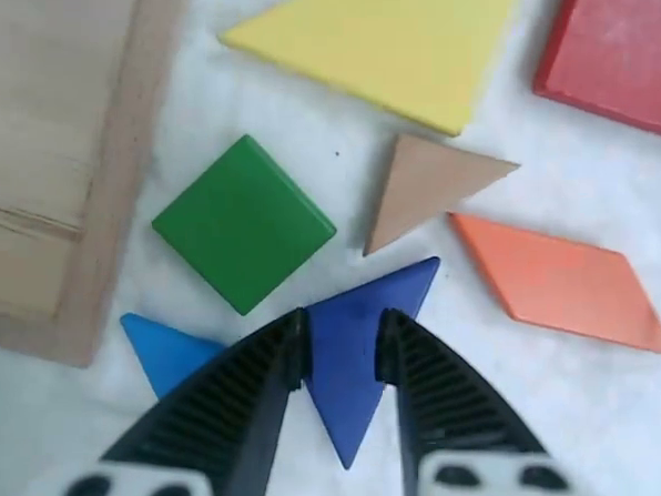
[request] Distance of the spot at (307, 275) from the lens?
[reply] Around 14.5 centimetres.
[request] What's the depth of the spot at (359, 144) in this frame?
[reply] Around 13.9 centimetres.
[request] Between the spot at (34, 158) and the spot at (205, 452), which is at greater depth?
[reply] The spot at (34, 158).
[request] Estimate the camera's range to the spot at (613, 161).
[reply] Around 14.0 centimetres.
